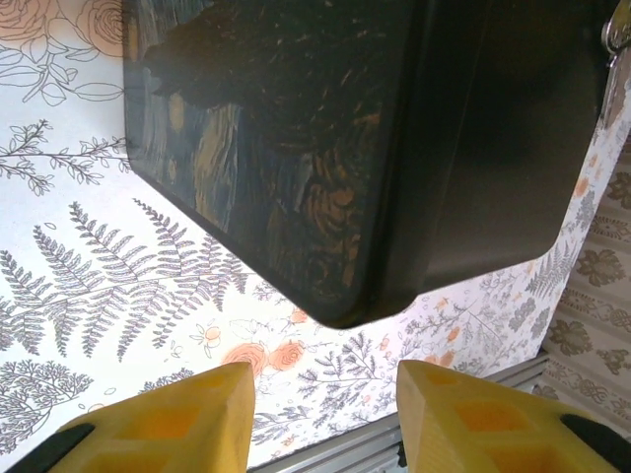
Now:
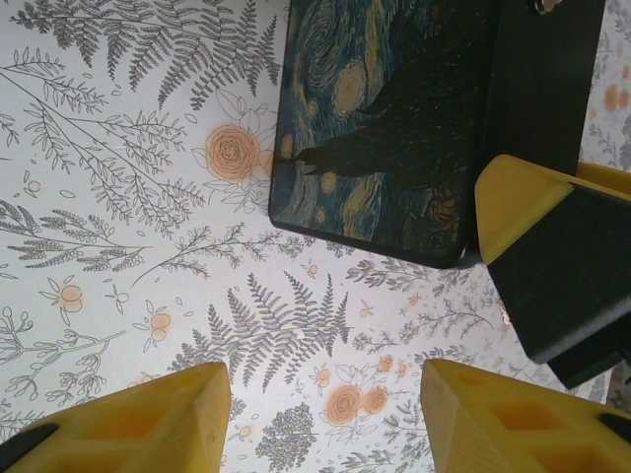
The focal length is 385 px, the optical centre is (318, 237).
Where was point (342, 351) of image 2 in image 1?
[238, 303]
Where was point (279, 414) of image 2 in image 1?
[148, 384]
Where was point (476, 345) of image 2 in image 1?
hidden
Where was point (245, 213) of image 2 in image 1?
[48, 104]
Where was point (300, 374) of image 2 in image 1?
[175, 336]
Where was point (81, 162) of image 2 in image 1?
out of view
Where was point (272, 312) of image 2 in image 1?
[121, 259]
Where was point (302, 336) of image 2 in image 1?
[174, 288]
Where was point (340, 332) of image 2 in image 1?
[234, 280]
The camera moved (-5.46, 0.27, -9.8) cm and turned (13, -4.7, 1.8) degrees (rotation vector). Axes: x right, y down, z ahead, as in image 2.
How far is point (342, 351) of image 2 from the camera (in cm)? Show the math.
In image 1: (238, 303)
Lens distortion: small
Without the rotation = (238, 303) rotated by (-13, 4.7, -1.8) degrees = (270, 399)
Parallax in x = 270 - 342 = -72 px
Pixels from centre = 270 - 318 = -48 px
Depth = (focal length * move right - pixels from centre * move ahead) / parallax = (385 * (-5.46) - (-48) * (-9.8)) / (-72) = (-2102.1 - 470.4) / (-72) = -2572.5 / (-72) = 35.7 cm
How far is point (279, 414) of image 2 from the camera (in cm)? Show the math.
In image 1: (148, 384)
Lens distortion: small
Without the rotation = (148, 384) rotated by (-13, 4.7, -1.8) degrees = (173, 494)
Parallax in x = 173 - 279 = -106 px
Pixels from centre = 173 - 318 = -145 px
Depth = (focal length * move right - pixels from centre * move ahead) / parallax = (385 * (-5.46) - (-145) * (-9.8)) / (-106) = (-2102.1 - 1421) / (-106) = -3523.1 / (-106) = 33.2 cm
